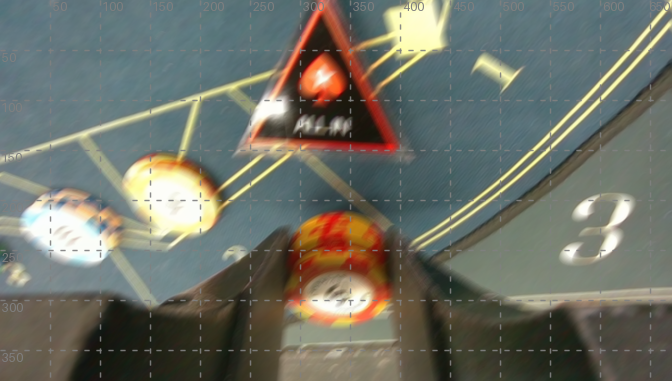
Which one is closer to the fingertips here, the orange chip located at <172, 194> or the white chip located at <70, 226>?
The orange chip
